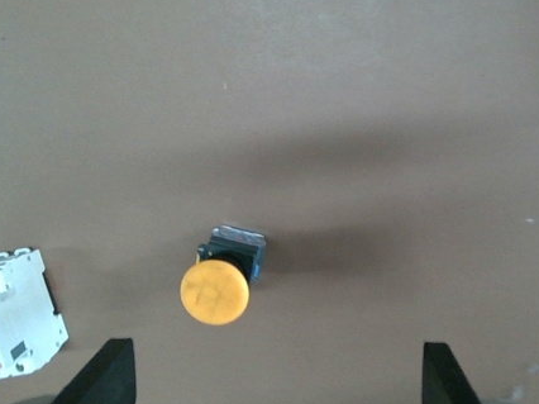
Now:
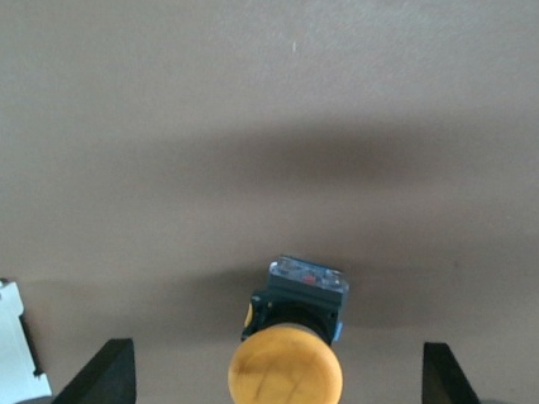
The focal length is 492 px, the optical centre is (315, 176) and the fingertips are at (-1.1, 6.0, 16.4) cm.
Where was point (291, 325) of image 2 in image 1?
[218, 260]
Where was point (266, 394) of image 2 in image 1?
[202, 300]
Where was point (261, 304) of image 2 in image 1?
[204, 253]
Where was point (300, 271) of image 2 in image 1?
[233, 234]
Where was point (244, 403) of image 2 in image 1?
[190, 306]
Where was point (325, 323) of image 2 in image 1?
[244, 263]
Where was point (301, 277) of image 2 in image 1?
[233, 237]
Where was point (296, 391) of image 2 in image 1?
[220, 297]
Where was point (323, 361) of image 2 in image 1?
[235, 278]
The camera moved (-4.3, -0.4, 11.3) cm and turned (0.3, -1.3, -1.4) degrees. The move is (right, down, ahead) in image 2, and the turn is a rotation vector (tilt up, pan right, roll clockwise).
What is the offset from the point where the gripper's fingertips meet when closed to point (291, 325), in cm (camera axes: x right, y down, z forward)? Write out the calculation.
Match in image 1: (218, 260)
Lens distortion: small
Without the rotation = (218, 260) rotated by (-0.3, 1.3, 1.4) degrees = (227, 260)
Parallax in y = 260 − 325 = -65 px
Pixels from centre = 260 − 176 = 84 px
Depth = (focal length × move down − pixels from centre × move ahead) / parallax = (492 × (-0.4) − 84 × 11.3) / (-65) = (-196.8 − 949.2) / (-65) = -1146 / (-65) = 17.6 cm
Right of the camera = (x − centre x) × depth / focal length = (291 − 315) × 17.6 / 492 = -0.9 cm
Down from the camera = (y − centre y) × depth / focal length = (325 − 176) × 17.6 / 492 = 5.3 cm
Offset = (right, down, depth) − fingertips = (-0.9, 5.3, 17.6) − (-1.1, 6.0, 16.4) = (0.2, -0.7, 1.2) cm
Would closing now pinch that exact spot? maybe
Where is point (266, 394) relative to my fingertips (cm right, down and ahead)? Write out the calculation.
Match in image 1: (202, 300)
Lens distortion: small
Without the rotation = (202, 300) rotated by (-0.3, 1.3, 1.4) degrees = (211, 299)
Parallax in y = 299 − 394 = -95 px
Pixels from centre = 299 − 176 = 123 px
Depth = (focal length × move down − pixels from centre × move ahead) / parallax = (492 × (-0.4) − 123 × 11.3) / (-95) = (-196.8 − 1389.9) / (-95) = -1586.7 / (-95) = 16.7 cm
Right of the camera = (x − centre x) × depth / focal length = (266 − 315) × 16.7 / 492 = -1.7 cm
Down from the camera = (y − centre y) × depth / focal length = (394 − 176) × 16.7 / 492 = 7.4 cm
Offset = (right, down, depth) − fingertips = (-1.7, 7.4, 16.7) − (-1.1, 6.0, 16.4) = (-0.6, 1.4, 0.3) cm
Would closing now pinch that exact spot? maybe
